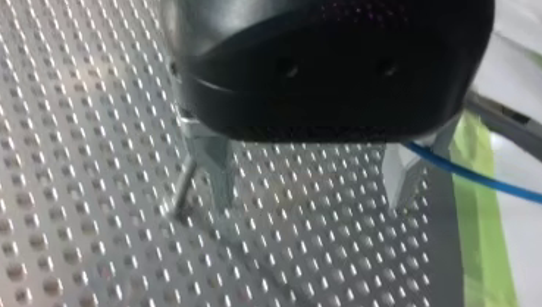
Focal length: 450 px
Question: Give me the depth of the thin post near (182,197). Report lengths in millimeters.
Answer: The depth is 288 millimeters.

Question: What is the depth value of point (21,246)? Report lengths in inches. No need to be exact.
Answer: Approximately 10 inches.

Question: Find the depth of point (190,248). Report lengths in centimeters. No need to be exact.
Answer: The camera is 28 centimeters from point (190,248).

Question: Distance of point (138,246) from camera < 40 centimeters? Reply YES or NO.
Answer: YES

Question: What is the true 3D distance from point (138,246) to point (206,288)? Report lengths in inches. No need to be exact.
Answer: Roughly 2 inches.

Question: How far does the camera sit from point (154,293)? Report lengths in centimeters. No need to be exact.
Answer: Around 26 centimeters.

